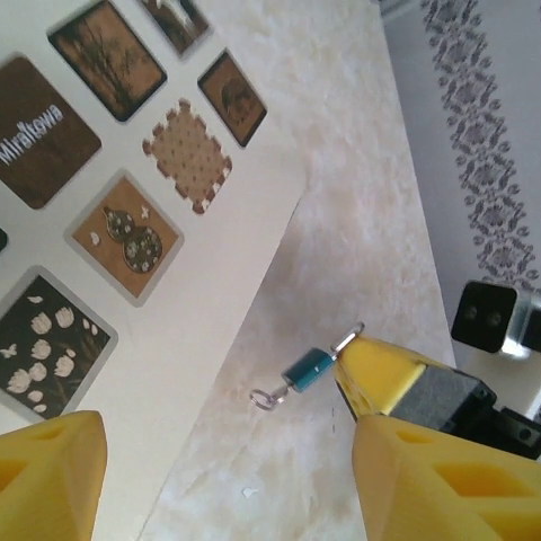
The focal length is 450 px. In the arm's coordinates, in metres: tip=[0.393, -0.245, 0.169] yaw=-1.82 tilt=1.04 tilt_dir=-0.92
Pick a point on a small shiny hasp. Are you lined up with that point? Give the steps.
Small shiny hasp: at (267, 400)
Where the gripper would land if lowered vertically: (72, 424)
Gap right in the picture ≈ 0.193 m
Gap up in the picture ≈ 0.010 m
Picture right, in the arm's axes = (cos(yaw), sin(yaw)) = (cos(-1.82), sin(-1.82)) = (-0.247, -0.969)
Picture up, in the arm's axes = (-sin(yaw), cos(yaw)) = (0.969, -0.247)
Move = gap right × picture right + gap up × picture up = 0.193 × (-0.247, -0.969) + 0.010 × (0.969, -0.247) = (-0.038, -0.189) m
Goal = tip + move = (0.393, -0.245) + (-0.038, -0.189) = (0.355, -0.434) m
Length of the move = √((-0.038)² + (-0.189)²) = 0.193 m
Lined up (within 0.02 m)? 0.193 ≥ 0.02, so no
